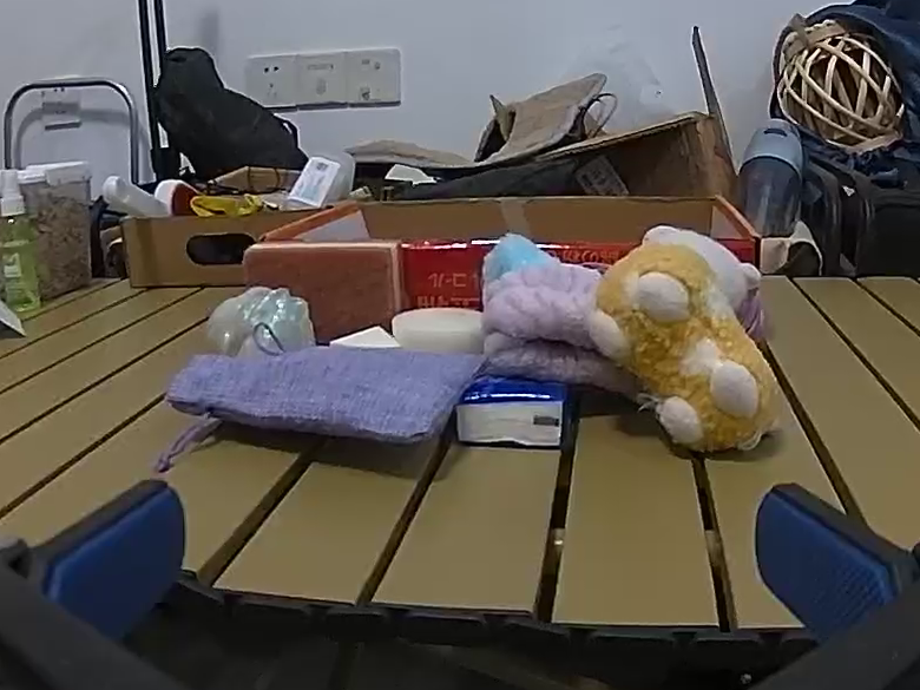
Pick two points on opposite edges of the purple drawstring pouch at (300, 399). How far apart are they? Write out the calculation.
True size ≈ 13.8 cm
Endpoints: (184, 412), (472, 380)
Apparent size = √((472 − 184)² + (412 − 380)²) = 290 px
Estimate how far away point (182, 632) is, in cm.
27.9
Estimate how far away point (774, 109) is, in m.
1.203
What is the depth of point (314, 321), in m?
0.540
